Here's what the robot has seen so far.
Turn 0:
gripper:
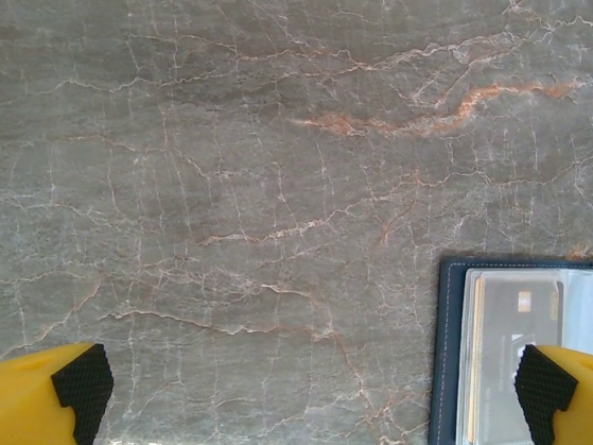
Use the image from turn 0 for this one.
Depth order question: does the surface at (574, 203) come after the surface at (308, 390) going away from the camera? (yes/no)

Yes

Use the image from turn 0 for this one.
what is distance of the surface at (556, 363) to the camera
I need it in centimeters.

Looks like 8.0 centimeters.

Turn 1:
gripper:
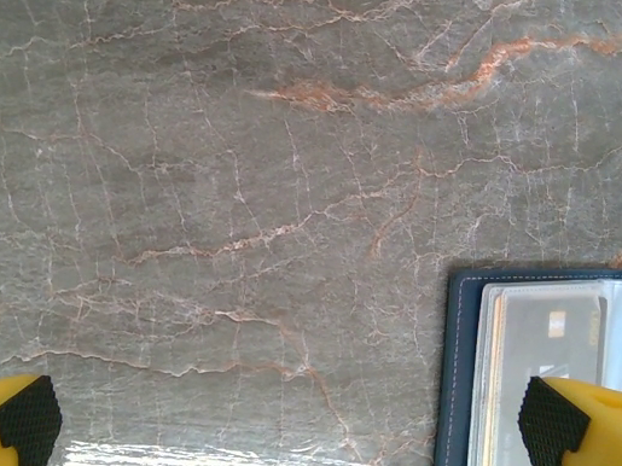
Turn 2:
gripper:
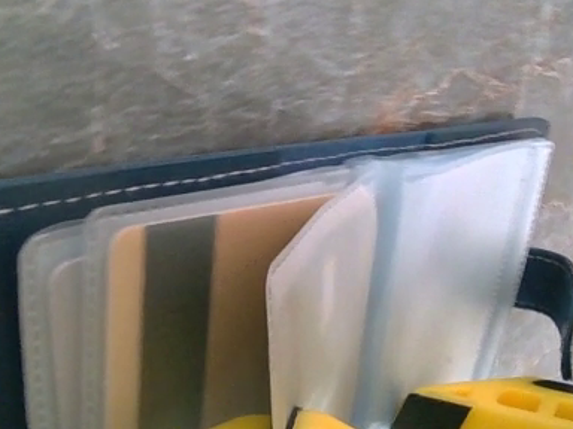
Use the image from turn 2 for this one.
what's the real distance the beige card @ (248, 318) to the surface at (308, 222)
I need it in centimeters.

Close to 2.0 centimeters.

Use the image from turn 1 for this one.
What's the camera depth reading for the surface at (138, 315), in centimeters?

Maybe 15.9 centimeters.

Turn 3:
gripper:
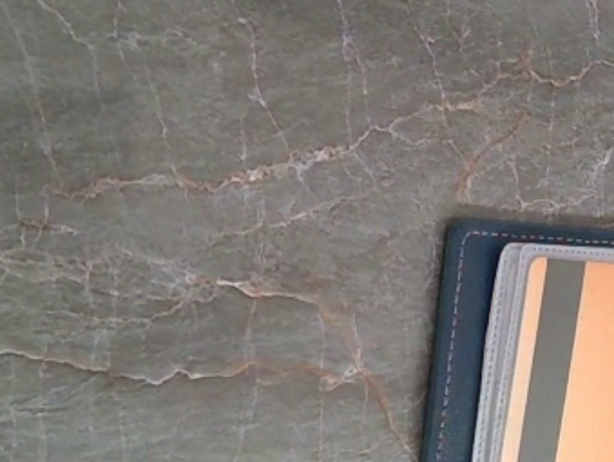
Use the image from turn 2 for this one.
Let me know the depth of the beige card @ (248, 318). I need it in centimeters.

Close to 10.2 centimeters.

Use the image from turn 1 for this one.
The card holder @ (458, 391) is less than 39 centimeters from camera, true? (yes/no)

Yes

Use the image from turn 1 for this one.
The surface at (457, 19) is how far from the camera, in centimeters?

18.8 centimeters, roughly.

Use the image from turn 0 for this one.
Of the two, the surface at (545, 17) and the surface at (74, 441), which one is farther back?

It would be the surface at (545, 17).

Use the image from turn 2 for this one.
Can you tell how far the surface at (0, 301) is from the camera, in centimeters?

Approximately 7.5 centimeters.

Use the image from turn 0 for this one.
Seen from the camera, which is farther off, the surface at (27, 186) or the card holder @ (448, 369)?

That's the card holder @ (448, 369).

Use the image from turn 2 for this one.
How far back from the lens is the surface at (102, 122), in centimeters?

Its depth is about 8.0 centimeters.

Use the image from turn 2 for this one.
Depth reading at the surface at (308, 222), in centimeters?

I'd estimate 10.6 centimeters.

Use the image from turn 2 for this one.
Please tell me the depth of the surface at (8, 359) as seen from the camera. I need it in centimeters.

Maybe 7.7 centimeters.

